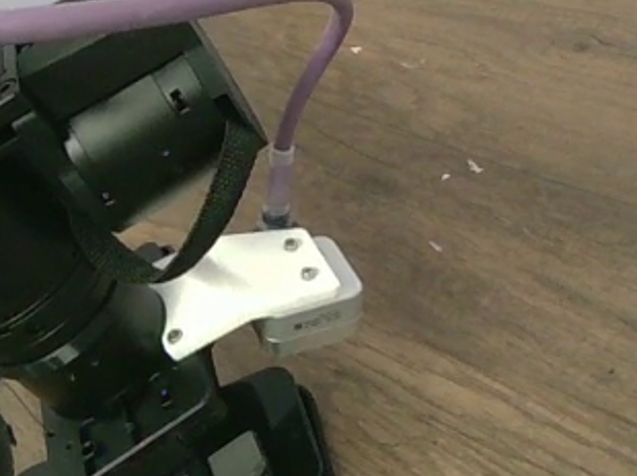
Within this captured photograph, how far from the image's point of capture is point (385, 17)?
0.665 meters

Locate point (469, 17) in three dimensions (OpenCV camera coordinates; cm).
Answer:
(12.3, -17.9, 63.2)

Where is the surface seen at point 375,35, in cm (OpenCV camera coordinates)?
(4.7, -16.7, 64.8)

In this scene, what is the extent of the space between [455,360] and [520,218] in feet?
0.341

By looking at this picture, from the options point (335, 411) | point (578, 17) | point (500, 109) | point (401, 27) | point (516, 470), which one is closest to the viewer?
point (516, 470)

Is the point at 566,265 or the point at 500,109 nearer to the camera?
the point at 566,265

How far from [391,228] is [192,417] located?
8.94 inches

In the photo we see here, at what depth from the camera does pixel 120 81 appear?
24.1 cm

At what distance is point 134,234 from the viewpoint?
1.806 feet

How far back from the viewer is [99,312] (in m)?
0.285

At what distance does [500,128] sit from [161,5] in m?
0.381

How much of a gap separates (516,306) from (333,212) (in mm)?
141

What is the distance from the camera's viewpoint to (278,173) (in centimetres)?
33.2

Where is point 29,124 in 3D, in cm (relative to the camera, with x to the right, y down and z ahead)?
(-8.3, -3.3, 23.5)

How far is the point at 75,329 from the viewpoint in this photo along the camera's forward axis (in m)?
0.281

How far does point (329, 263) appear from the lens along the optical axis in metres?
0.330

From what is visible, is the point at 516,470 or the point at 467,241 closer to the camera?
the point at 516,470

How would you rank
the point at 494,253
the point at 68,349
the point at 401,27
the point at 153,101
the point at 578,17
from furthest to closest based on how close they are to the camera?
the point at 401,27, the point at 578,17, the point at 494,253, the point at 68,349, the point at 153,101

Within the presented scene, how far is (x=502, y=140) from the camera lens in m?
0.519

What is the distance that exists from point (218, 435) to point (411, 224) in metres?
0.216

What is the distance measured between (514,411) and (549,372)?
27 mm

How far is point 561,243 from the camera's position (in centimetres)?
44.6

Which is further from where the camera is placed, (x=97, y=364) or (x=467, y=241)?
(x=467, y=241)
